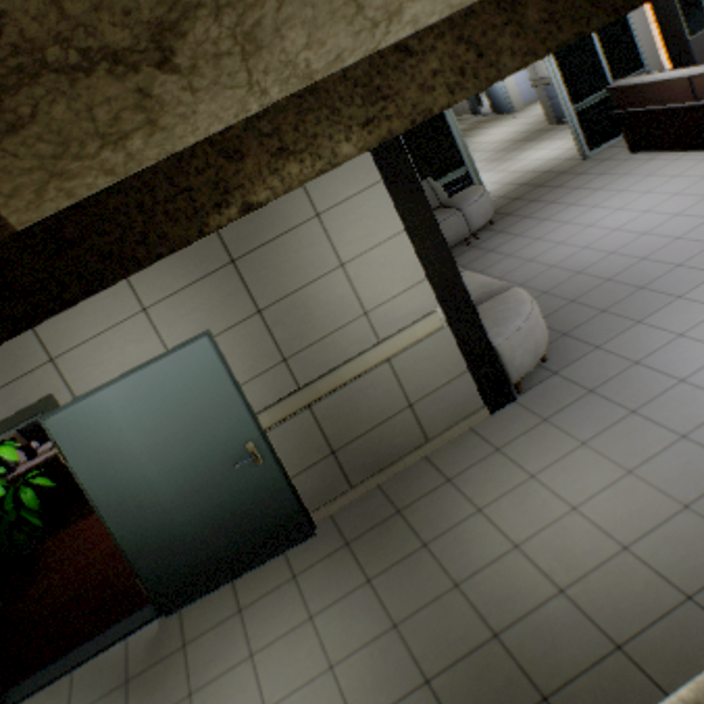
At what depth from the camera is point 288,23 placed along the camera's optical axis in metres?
1.60

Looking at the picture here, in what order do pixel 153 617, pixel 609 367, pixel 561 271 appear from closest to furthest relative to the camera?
pixel 153 617
pixel 609 367
pixel 561 271

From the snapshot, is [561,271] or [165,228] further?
[561,271]

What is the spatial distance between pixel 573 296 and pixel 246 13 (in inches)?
272

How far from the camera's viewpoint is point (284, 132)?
2.18 meters

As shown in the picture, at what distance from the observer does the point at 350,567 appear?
5597mm

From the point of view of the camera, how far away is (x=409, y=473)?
6309 millimetres

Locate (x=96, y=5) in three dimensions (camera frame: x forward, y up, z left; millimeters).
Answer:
(1194, 695, 511)

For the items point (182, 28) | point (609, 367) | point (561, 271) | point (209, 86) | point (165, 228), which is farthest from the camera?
point (561, 271)

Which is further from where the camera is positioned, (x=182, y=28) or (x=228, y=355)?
(x=228, y=355)

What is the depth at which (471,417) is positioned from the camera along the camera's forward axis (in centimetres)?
651

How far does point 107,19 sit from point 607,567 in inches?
176

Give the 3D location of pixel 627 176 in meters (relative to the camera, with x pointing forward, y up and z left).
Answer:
(10.38, 2.76, -4.17)

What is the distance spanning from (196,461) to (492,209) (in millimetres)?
7174

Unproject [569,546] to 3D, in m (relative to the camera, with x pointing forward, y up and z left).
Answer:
(4.92, -1.23, -1.41)

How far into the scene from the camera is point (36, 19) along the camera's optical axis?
3.75 ft

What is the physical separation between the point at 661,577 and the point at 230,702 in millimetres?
2906

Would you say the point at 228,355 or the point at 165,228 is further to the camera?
the point at 228,355

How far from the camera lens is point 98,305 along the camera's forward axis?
5122mm

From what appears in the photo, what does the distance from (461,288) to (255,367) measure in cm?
198

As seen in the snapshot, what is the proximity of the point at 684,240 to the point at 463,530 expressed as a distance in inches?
182

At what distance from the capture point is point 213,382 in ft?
17.7

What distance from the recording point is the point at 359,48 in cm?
190
